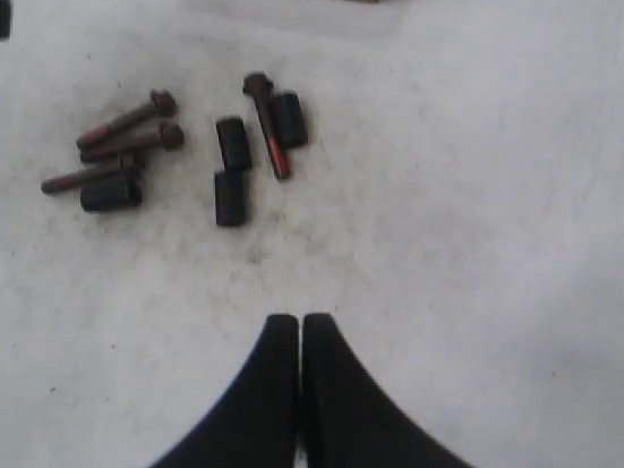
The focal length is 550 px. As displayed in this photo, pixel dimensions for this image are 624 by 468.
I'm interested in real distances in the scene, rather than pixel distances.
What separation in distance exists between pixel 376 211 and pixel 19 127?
26.9 centimetres

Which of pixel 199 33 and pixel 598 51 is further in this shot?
pixel 199 33

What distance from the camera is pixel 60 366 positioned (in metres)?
0.356

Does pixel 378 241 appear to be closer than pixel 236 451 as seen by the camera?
No

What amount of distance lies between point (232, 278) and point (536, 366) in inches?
6.91

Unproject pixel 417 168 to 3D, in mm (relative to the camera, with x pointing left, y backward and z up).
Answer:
(-63, -329, 39)

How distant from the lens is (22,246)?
1.245 ft

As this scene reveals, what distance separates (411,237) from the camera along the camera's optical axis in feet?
1.057

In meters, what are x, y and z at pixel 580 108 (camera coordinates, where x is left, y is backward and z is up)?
(-0.151, -0.315, 0.071)

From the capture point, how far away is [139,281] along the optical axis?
13.97 inches

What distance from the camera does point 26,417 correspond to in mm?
355

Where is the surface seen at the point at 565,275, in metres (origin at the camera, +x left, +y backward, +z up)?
(-0.134, -0.300, -0.022)

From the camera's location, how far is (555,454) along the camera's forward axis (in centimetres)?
28.5

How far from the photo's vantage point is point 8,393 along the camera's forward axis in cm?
36.1

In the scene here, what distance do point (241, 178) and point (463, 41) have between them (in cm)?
16.1

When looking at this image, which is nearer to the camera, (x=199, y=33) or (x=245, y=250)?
(x=245, y=250)

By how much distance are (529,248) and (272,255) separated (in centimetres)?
14.6

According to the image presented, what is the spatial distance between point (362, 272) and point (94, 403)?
184 mm

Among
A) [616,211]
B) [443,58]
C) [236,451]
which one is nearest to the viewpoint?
[236,451]

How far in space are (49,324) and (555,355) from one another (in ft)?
0.998

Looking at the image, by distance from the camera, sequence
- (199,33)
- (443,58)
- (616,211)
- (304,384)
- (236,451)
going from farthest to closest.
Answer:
(199,33)
(443,58)
(616,211)
(304,384)
(236,451)

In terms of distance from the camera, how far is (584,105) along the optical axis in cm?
31.4

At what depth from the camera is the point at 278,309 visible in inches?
13.05
